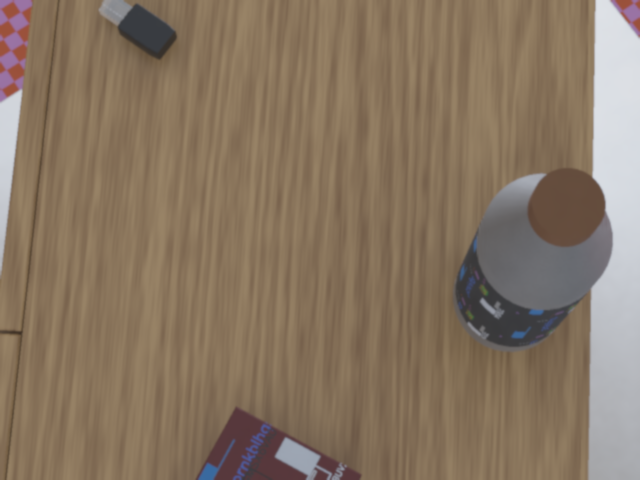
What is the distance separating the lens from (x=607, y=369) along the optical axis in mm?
1320

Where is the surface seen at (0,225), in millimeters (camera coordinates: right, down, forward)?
(-289, -13, 1345)

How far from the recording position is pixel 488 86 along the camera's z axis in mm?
807

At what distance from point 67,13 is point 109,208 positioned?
114 mm

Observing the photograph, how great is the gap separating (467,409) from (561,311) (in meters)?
0.107

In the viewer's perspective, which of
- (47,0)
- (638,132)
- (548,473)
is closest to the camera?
(548,473)

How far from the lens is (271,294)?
77.8cm

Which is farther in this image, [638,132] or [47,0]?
[638,132]

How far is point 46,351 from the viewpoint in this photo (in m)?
0.769

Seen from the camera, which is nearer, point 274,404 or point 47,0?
point 274,404

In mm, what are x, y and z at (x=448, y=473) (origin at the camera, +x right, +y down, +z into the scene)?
(65, 118, 756)

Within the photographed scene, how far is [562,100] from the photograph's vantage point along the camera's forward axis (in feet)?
2.643

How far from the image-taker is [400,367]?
0.769m

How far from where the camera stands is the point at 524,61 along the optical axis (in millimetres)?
811

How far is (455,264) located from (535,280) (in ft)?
0.479

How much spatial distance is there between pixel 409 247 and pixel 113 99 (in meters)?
0.178

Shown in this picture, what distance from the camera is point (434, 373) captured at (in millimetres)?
768
